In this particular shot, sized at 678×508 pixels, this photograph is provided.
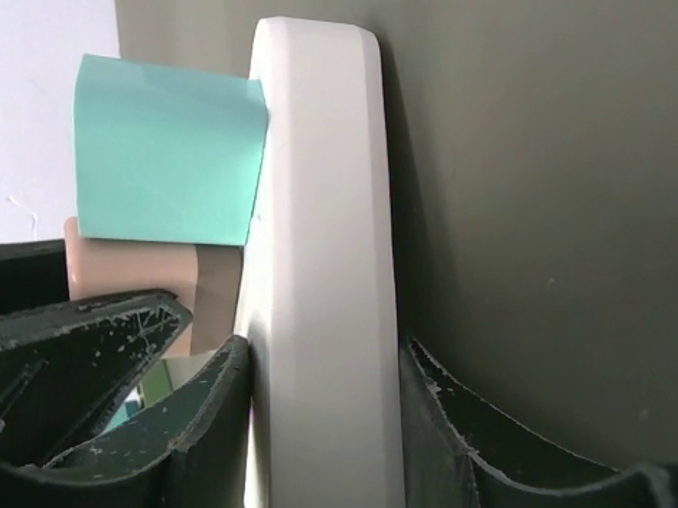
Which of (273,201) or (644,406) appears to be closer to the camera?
(644,406)

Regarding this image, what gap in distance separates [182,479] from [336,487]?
0.186 ft

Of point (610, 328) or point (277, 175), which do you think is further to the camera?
point (277, 175)

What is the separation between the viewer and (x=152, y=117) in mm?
128

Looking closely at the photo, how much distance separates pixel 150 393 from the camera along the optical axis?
1.845ft

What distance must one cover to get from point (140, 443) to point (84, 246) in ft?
0.263

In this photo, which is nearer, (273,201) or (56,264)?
(273,201)

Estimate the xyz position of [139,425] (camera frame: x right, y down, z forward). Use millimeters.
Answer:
(-31, 26, 86)

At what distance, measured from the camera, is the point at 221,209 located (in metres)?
0.144

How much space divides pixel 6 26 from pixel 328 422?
2.266 feet

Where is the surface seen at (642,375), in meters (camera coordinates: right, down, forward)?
(0.051, 0.021, 0.094)

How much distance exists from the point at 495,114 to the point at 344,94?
0.038 metres

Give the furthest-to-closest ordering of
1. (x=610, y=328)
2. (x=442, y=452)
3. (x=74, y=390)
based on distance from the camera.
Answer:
(x=74, y=390), (x=610, y=328), (x=442, y=452)

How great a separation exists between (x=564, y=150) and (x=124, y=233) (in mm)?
105

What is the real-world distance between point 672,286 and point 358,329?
6.2 cm

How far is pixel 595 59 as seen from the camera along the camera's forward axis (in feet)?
0.315

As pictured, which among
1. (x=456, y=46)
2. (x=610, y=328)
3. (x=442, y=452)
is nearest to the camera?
(x=442, y=452)

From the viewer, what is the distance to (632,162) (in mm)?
92

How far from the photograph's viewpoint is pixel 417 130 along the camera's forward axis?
0.145 meters

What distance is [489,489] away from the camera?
52 millimetres

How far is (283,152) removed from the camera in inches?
5.20

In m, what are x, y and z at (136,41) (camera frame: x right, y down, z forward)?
(-0.189, -0.198, 0.530)

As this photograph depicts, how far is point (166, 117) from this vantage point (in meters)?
0.128
